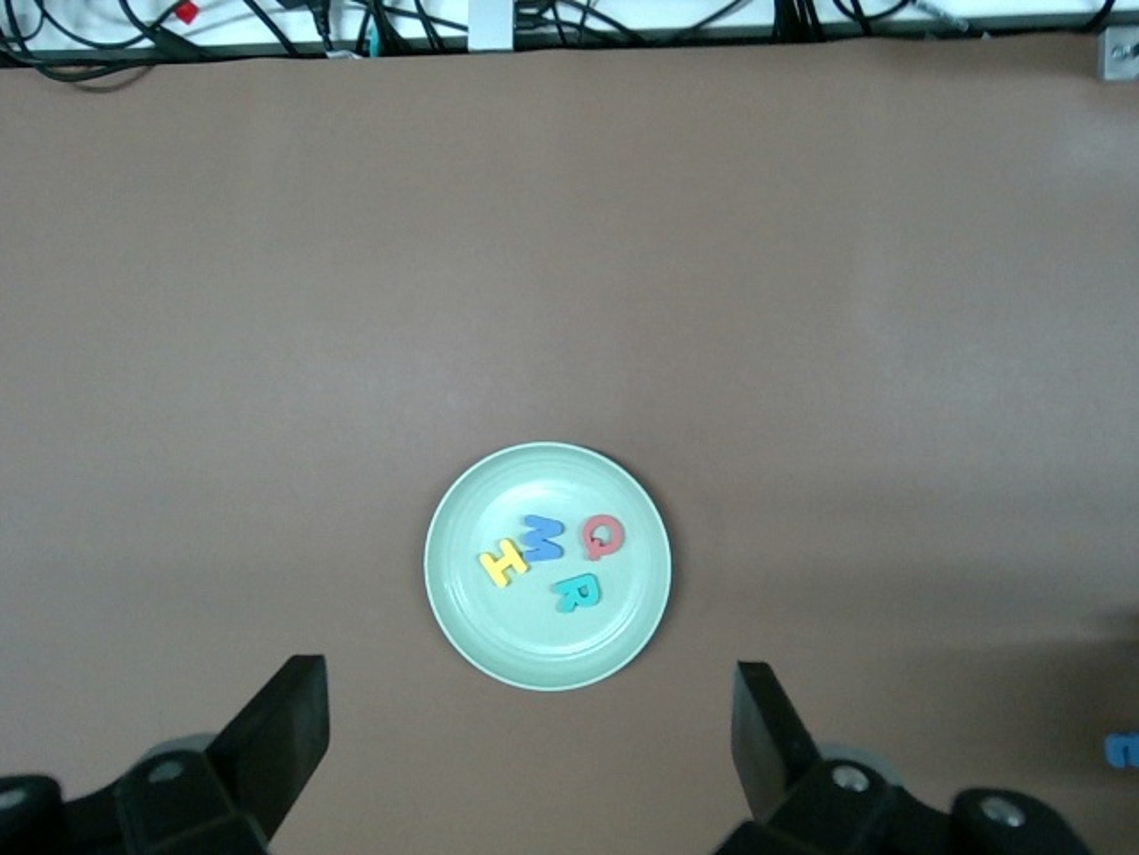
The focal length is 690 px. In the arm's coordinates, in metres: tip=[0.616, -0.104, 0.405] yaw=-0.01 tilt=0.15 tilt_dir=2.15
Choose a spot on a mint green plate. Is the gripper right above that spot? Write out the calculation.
Mint green plate: at (465, 615)
Going straight down, the gripper lands at: (606, 529)
Offset right in the picture ~ -0.118 m
Offset up in the picture ~ -0.069 m
Picture right, in the arm's axes = (cos(yaw), sin(yaw)) = (cos(-0.01), sin(-0.01)) = (1.000, -0.010)
Picture up, in the arm's axes = (-sin(yaw), cos(yaw)) = (0.010, 1.000)
Move = offset right * picture right + offset up * picture up = -0.118 * (1.000, -0.010) + (-0.069) * (0.010, 1.000) = (-0.119, -0.068) m
New position = tip + move = (0.616, -0.104) + (-0.119, -0.068) = (0.497, -0.172) m
Distance to move = sqrt((-0.119)**2 + (-0.068)**2) = 0.137 m
Lined up (within 0.02 m)? 0.137 >= 0.02, so no
